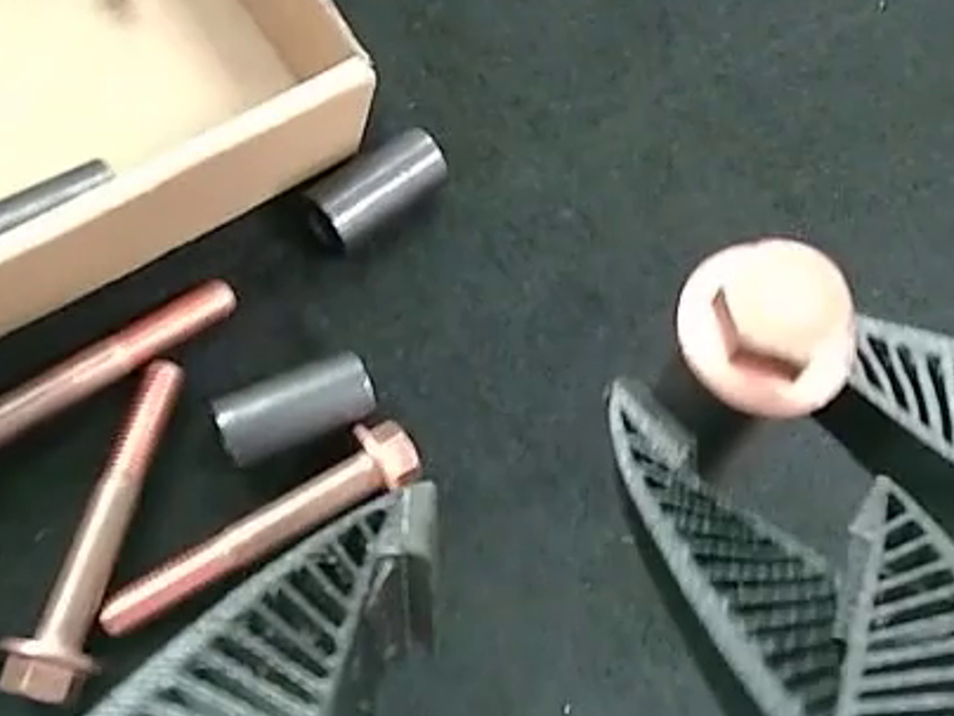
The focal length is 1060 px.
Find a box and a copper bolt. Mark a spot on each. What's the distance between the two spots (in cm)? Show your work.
Box: pixel (29, 1), depth: about 23.1 cm
Copper bolt: pixel (386, 464), depth: about 22.2 cm
Gap across the image: about 12.6 cm
Depth gap = 23.1 - 22.2 = 0.9 cm
Total distance = sqrt(gap across the image^2 + depth gap^2) = sqrt(12.6^2 + 0.9^2) = 12.6 cm
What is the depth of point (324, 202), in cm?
22.9
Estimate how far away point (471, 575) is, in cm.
23.0
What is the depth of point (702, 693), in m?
0.23
